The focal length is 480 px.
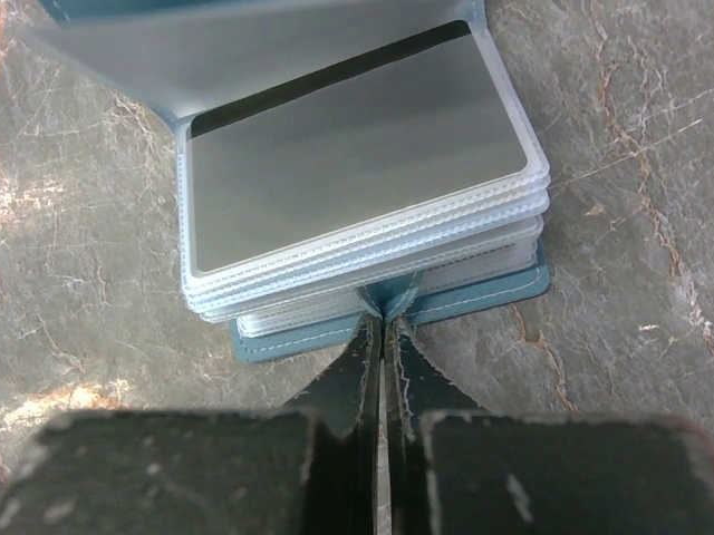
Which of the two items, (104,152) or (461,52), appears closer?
(461,52)

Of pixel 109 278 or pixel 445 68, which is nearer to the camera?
pixel 445 68

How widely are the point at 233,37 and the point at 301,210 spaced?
4.6 cm

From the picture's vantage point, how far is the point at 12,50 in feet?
0.582

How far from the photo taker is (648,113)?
0.138m

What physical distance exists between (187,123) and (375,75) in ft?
0.187

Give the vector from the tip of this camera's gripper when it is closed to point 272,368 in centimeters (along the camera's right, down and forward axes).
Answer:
(-3.7, 1.7, 1.7)

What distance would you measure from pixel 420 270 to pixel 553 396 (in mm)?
60

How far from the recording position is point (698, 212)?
0.137m

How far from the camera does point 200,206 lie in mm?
132

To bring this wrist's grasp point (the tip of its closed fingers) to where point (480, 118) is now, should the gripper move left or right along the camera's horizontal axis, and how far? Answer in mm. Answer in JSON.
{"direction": "right", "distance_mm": 22}

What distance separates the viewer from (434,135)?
120 millimetres

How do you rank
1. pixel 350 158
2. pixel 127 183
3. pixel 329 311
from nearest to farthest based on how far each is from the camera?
1. pixel 350 158
2. pixel 329 311
3. pixel 127 183

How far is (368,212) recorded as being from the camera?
0.117m

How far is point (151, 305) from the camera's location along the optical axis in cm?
17.3

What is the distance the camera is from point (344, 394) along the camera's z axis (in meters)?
0.084

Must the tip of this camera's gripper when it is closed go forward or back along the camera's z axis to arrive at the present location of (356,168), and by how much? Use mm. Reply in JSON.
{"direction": "back", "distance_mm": 27}

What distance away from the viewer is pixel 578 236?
144 mm

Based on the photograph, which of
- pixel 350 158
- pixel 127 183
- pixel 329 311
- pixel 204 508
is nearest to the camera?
pixel 204 508

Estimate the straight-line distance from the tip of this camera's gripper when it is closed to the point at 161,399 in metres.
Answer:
0.087

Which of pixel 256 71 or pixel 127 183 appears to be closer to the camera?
pixel 256 71

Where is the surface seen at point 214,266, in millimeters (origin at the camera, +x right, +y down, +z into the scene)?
(-35, 0, 123)

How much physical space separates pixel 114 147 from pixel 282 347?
91 millimetres

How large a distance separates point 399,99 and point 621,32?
0.240 ft

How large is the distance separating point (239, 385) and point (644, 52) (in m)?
0.166

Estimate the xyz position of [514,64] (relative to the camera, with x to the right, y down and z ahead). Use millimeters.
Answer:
(48, -62, 145)

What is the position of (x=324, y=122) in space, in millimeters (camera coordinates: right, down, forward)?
(-9, -39, 131)
